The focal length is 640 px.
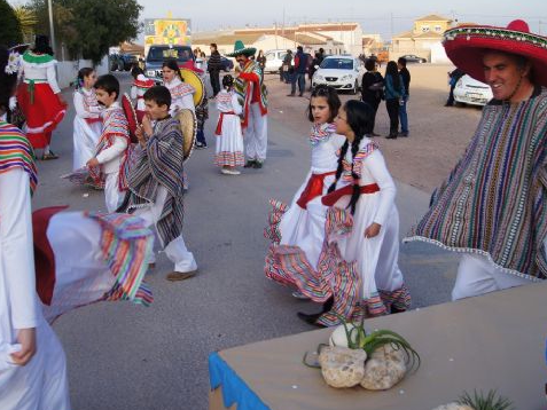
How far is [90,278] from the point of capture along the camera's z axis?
2.74 m

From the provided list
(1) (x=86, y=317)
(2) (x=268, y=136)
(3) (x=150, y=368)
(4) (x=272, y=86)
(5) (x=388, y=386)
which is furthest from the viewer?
(4) (x=272, y=86)

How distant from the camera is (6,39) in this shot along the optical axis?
21.2m

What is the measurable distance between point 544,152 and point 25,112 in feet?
32.6

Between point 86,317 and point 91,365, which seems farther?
point 86,317

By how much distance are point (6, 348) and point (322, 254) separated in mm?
2803

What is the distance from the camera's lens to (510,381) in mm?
2401

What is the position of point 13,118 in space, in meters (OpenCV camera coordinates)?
(-4.59, -1.53, 11.15)

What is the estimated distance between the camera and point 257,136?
11.6m

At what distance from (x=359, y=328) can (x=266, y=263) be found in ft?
9.22

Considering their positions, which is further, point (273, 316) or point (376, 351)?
point (273, 316)

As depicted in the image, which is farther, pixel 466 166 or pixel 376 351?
pixel 466 166

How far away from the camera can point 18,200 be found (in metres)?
2.26

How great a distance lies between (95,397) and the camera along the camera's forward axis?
374cm

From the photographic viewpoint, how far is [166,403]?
3697mm

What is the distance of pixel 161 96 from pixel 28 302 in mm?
3392

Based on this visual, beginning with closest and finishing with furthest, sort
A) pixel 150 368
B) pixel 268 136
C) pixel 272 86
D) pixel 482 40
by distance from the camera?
pixel 482 40, pixel 150 368, pixel 268 136, pixel 272 86

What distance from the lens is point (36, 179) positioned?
95.2 inches

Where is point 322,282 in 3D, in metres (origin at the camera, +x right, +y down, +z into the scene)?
(0.36, 0.57, 4.70)

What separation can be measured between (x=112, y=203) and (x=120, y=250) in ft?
12.5

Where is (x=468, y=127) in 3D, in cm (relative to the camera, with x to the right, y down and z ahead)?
(511, -203, 1676)

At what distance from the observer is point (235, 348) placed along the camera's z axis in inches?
99.8

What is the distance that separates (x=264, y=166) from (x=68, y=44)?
29669 millimetres
